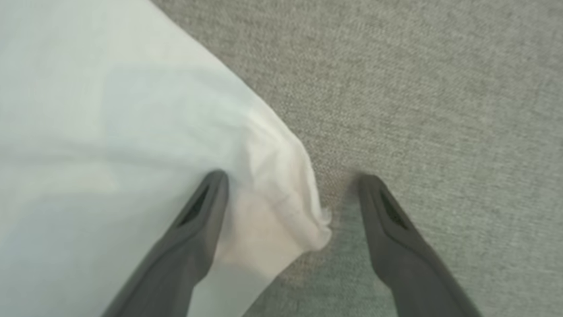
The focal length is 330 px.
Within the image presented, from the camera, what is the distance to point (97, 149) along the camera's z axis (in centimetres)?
8.5

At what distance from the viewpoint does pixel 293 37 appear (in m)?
0.09

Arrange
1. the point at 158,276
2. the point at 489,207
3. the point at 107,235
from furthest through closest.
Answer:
the point at 489,207 → the point at 107,235 → the point at 158,276

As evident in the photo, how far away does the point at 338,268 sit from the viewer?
0.10m

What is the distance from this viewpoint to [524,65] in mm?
105

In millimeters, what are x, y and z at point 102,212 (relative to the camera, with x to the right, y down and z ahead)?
(-48, 15, 87)

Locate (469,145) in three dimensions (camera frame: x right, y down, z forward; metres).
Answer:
(0.060, -0.004, 0.105)

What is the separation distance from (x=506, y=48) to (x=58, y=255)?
0.476 ft

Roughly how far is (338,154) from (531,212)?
75 millimetres

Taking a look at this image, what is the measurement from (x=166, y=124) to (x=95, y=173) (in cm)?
2.2

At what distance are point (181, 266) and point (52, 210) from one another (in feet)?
0.13

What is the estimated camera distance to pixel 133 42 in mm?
83

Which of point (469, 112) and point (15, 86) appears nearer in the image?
point (15, 86)

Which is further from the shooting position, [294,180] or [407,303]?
[294,180]

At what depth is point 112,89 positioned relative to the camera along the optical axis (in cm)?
8.3

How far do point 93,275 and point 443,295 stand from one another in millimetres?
88

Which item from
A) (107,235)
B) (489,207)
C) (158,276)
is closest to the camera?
(158,276)

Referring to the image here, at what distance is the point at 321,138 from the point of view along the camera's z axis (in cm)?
9.6

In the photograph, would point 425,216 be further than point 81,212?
Yes

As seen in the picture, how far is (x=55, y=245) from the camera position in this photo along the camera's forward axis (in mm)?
86

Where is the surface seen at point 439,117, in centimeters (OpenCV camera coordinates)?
(4.9, -1.3, 10.1)

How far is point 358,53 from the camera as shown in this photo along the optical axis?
0.09 meters

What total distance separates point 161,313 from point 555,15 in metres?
0.14
